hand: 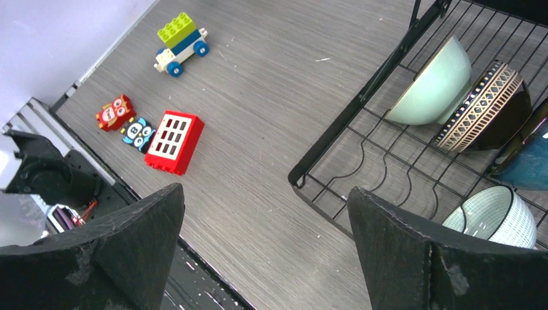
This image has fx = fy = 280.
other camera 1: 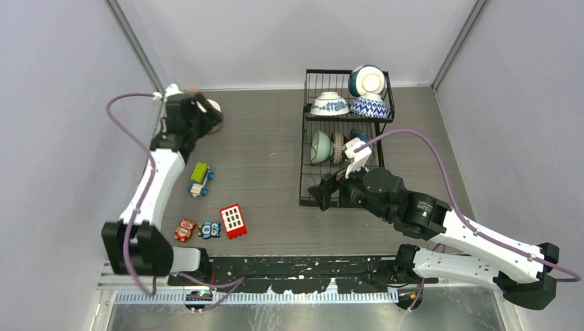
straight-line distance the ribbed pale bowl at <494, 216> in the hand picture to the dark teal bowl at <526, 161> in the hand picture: 7.3 cm
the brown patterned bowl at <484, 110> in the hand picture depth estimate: 28.0 cm
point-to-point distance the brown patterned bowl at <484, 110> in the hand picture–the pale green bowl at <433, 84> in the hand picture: 5.6 cm
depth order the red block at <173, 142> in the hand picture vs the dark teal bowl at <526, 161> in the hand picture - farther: the red block
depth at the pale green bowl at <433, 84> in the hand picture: 30.1 cm
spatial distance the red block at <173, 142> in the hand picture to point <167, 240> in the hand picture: 35.2 cm
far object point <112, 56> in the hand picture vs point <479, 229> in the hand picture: point <112, 56> in the hand picture
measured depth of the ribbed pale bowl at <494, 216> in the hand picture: 30.3 cm
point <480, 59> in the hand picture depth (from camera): 40.9 cm
